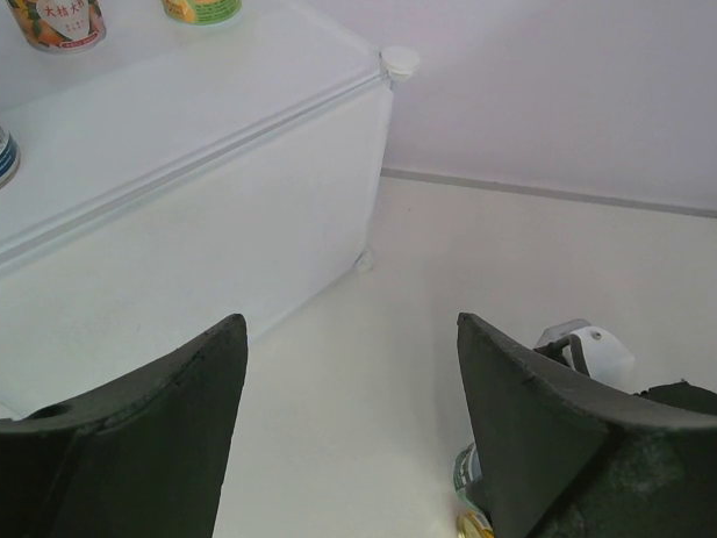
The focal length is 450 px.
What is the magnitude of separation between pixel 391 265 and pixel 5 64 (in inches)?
18.81

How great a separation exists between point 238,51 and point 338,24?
0.104 metres

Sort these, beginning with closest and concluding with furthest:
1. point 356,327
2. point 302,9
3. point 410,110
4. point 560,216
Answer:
point 302,9, point 356,327, point 410,110, point 560,216

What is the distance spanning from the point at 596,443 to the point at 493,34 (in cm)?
64.8

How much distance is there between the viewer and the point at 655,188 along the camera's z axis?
798 mm

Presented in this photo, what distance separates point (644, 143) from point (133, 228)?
29.99 inches

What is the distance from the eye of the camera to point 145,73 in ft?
1.222

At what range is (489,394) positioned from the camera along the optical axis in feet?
0.376

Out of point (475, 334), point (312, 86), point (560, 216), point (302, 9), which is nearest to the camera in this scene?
point (475, 334)

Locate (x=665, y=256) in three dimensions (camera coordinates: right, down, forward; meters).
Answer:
(0.506, -0.021, 0.739)

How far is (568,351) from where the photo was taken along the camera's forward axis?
0.969 ft

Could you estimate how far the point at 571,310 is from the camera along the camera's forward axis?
0.656m

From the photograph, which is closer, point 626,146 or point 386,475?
point 386,475

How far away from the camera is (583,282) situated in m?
0.687

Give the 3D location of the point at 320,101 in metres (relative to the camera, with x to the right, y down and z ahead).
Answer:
(-0.031, -0.136, 0.369)

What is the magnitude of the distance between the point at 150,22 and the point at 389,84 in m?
0.230

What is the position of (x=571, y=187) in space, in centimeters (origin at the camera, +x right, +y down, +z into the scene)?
(38.1, -14.6, 80.7)

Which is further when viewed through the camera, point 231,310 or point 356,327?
point 356,327

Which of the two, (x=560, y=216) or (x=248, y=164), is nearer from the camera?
(x=248, y=164)

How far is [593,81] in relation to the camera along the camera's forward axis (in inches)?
25.29

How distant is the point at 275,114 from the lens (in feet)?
1.157

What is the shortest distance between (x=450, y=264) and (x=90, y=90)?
0.496m

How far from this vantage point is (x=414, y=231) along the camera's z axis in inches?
27.87
